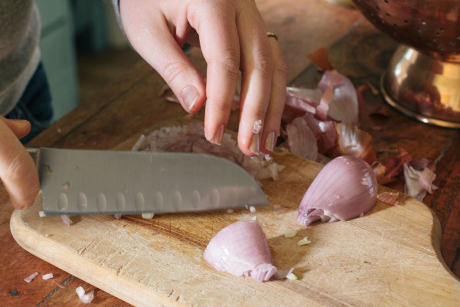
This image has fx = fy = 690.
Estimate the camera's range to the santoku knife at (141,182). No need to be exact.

0.51 meters

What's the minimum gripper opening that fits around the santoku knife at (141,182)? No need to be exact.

0.04 meters

